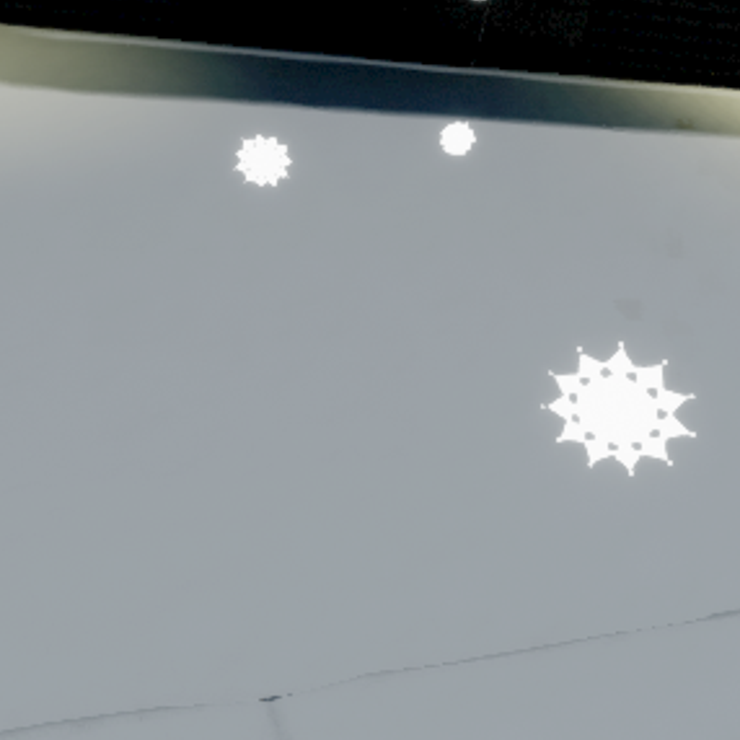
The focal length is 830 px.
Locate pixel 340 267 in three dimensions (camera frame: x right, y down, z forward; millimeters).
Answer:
(-131, -426, 3440)

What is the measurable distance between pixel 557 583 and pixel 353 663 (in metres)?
0.64

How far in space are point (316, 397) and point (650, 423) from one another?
5.27ft

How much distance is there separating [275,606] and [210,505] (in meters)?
0.37

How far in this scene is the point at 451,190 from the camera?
439 centimetres

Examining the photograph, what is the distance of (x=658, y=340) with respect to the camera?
3.47 m

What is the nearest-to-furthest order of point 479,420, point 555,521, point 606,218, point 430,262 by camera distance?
point 555,521 → point 479,420 → point 430,262 → point 606,218

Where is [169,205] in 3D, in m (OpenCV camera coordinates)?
(-0.89, -0.73, 3.60)

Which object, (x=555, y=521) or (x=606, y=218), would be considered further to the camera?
(x=606, y=218)

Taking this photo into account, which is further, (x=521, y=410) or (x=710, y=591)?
(x=521, y=410)

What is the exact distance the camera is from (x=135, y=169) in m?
3.83

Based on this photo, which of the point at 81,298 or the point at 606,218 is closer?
the point at 81,298

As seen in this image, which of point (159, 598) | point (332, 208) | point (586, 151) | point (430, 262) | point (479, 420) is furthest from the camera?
point (586, 151)

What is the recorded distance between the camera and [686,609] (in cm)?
228

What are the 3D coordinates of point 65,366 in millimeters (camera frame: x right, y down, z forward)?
(-966, -12, 2561)

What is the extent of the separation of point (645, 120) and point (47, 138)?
14.1 ft

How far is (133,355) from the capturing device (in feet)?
8.80

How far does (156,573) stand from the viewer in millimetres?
2009

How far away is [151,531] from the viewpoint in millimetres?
2099

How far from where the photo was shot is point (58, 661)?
177 cm

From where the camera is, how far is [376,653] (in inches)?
76.7

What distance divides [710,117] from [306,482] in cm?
557

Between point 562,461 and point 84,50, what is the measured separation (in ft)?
13.5
